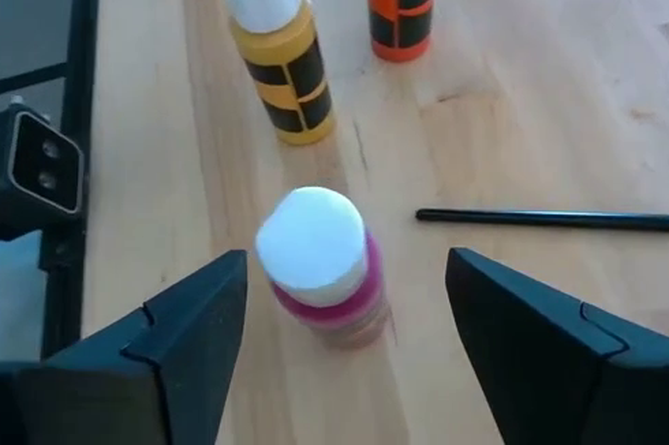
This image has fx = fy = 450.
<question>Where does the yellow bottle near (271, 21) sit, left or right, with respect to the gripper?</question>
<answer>left</answer>
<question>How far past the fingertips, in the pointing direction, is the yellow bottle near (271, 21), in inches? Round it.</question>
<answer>Still 3 inches.</answer>
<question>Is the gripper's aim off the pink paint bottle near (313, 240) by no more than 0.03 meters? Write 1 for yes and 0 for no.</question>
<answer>1</answer>
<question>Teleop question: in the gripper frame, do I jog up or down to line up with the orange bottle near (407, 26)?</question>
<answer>It's up.</answer>
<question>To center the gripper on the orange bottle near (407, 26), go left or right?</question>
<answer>My answer: right.</answer>
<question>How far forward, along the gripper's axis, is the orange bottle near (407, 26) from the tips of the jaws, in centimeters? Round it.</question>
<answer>14 centimeters more.</answer>
